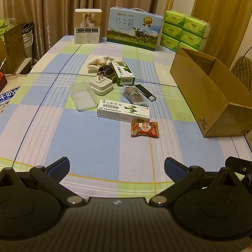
(1) Has pixel column 31, row 113 got more than 74cm of space between it and the camera? Reply YES or NO.
Solution: NO
(2) Checking: how far is pixel column 44, row 74 from my camera right now? (in centimeters) Just the number.
Solution: 43.2
(3) How much farther from the camera is pixel column 48, row 60 than the charger plug at column 101, row 85? (in centimeters) Just the number.
Solution: 10.4
(4) nearer the camera? pixel column 182, row 75 or pixel column 62, row 117
Solution: pixel column 62, row 117
